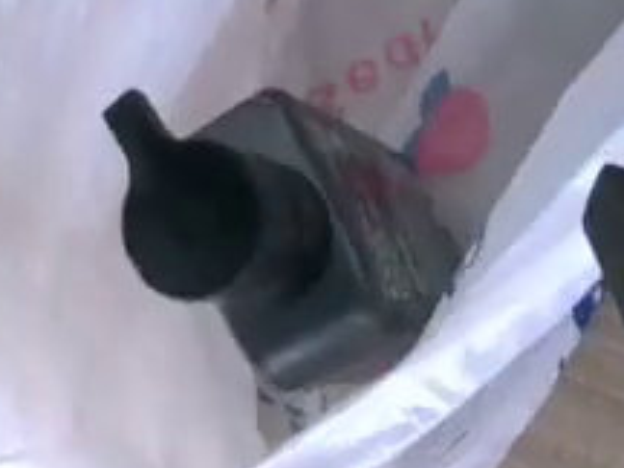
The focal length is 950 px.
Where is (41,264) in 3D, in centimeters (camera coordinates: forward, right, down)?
(28.1, -8.3, 0.9)

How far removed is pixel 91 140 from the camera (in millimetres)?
277

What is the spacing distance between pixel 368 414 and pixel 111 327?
122 mm

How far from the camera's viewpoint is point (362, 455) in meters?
0.195

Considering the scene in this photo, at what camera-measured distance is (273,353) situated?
0.662ft

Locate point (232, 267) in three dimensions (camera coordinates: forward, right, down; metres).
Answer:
(0.179, -0.015, 0.006)

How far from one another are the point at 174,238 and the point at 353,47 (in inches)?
5.40

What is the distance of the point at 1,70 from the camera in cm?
27.0

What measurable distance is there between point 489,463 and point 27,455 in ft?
0.411

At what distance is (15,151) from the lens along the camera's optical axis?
0.900ft

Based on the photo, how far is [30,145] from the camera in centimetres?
27.5

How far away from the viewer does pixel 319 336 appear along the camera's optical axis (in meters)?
0.199

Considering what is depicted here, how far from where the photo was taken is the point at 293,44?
29.7cm

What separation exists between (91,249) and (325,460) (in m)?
0.123

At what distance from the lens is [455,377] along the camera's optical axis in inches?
7.56

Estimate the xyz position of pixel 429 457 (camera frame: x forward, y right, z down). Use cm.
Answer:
(23.7, 2.7, 5.4)
